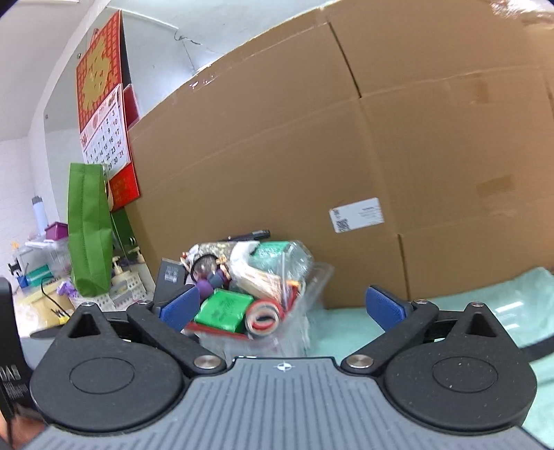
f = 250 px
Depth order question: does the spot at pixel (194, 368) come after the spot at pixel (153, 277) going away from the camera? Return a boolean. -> False
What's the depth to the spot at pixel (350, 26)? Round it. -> The camera is 12 in from the spot at pixel (350, 26).
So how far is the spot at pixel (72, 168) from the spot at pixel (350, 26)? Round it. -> I'd say 28 in.
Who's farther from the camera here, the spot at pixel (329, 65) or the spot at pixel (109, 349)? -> I think the spot at pixel (329, 65).
